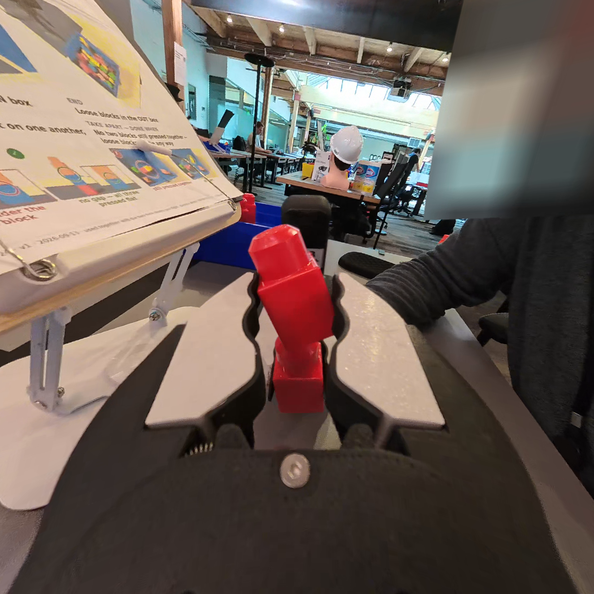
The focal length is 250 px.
From the viewpoint of this photo, point (474, 273) is 0.419 meters away.
Point (342, 135) is at a depth of 1.602 meters.
Of point (568, 408) and point (259, 583), the more remote from the camera is point (568, 408).
Between point (423, 232) and point (14, 262), the one closer to the camera is point (14, 262).
The distance between the lens and point (243, 302) is 0.103 meters.
The Euclidean distance from point (423, 232) to point (342, 135) measures 3.950 meters.
